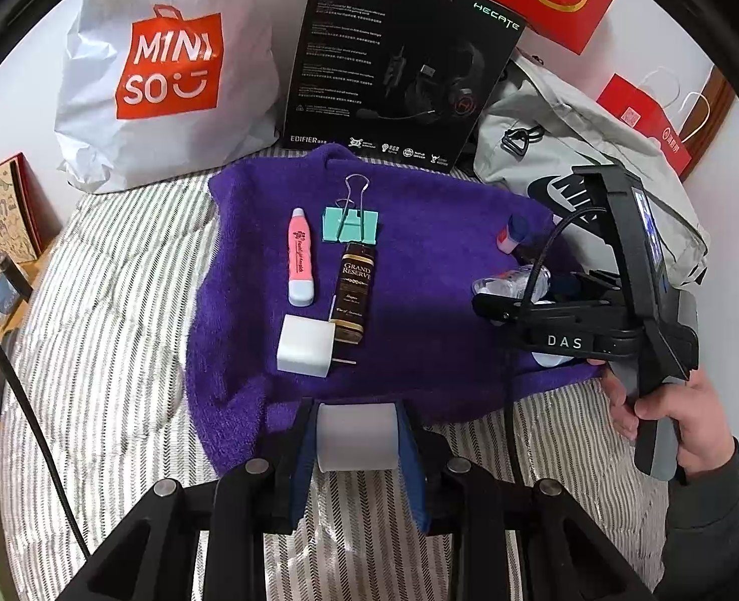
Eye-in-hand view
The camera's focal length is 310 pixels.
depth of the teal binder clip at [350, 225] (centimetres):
23.3
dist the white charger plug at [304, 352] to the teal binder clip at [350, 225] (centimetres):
11.7
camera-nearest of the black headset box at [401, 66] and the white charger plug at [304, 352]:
white charger plug
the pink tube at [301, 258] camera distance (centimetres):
20.5
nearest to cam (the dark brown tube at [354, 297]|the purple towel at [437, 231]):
dark brown tube
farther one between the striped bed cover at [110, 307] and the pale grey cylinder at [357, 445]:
striped bed cover
